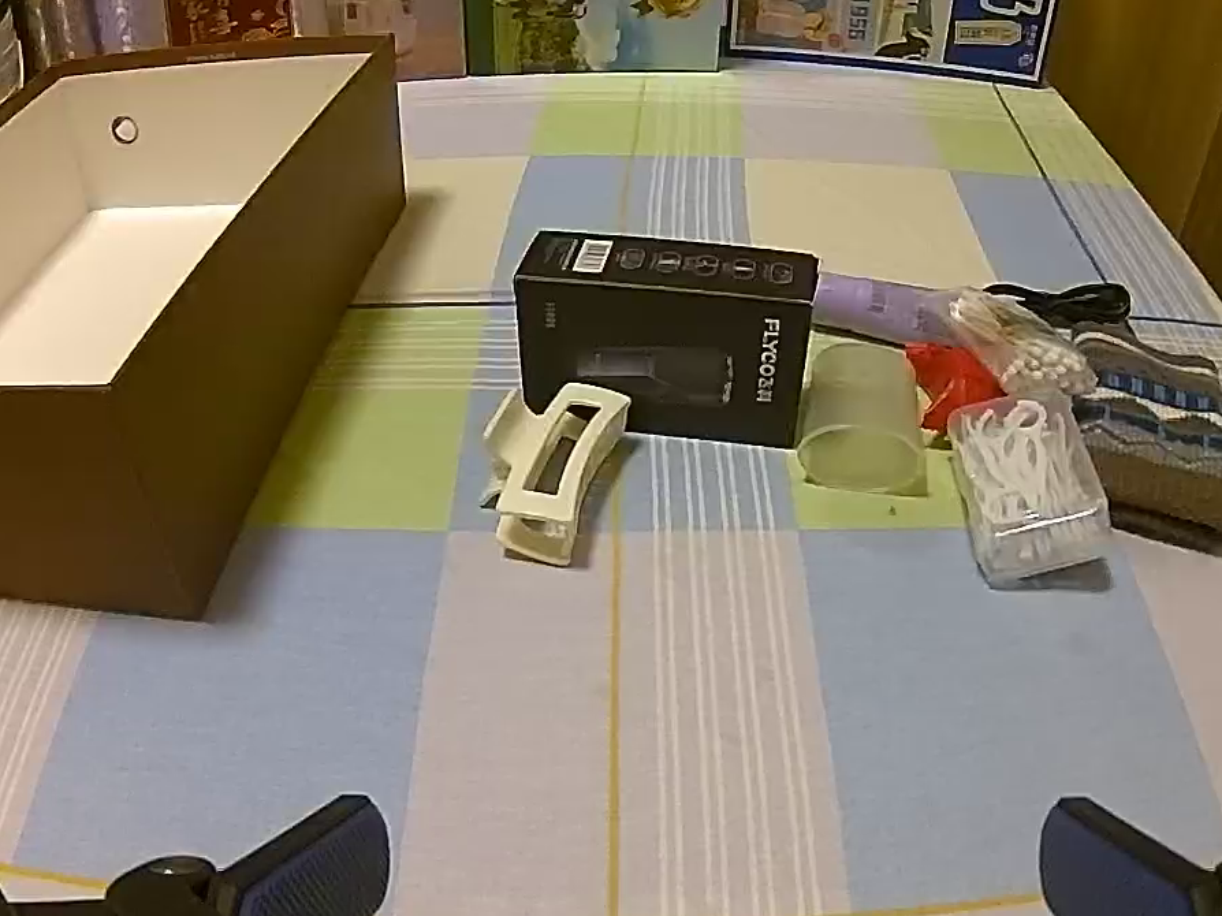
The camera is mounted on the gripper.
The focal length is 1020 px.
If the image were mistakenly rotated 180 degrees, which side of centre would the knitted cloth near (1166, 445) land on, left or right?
Left.
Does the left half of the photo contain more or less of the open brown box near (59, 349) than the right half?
More.
